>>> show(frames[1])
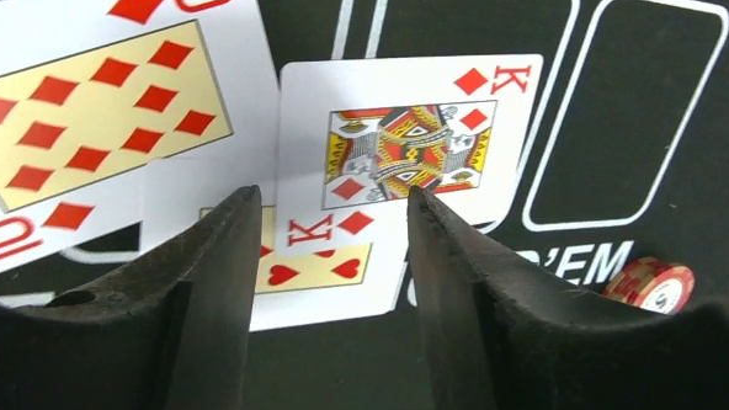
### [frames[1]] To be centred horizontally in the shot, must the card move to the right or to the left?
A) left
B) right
B

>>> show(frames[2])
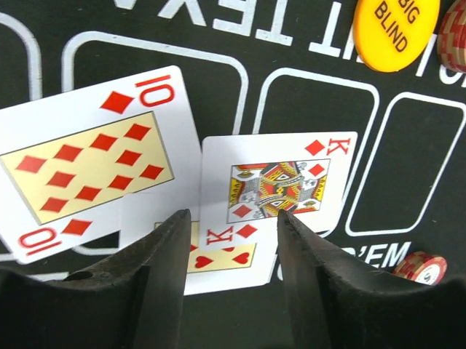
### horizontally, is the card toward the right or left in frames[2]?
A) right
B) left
B

